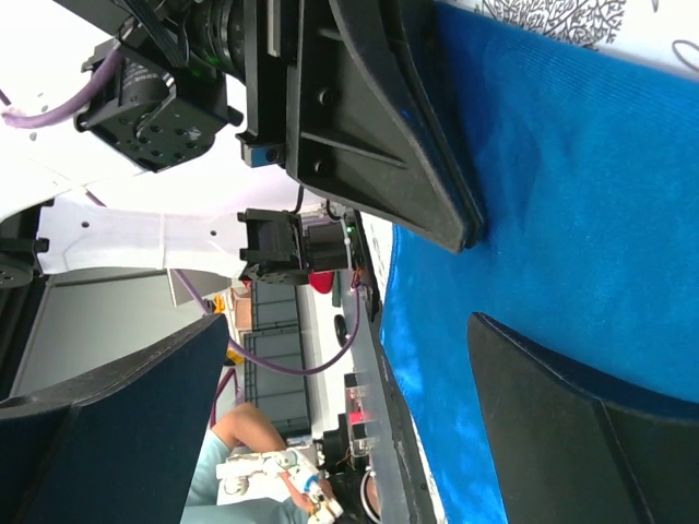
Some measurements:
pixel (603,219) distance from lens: 3.7 inches
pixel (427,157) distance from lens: 5.9 inches
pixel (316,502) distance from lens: 35.3 inches
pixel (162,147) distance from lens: 10.6 inches
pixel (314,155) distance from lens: 7.3 inches
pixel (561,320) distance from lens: 4.6 inches
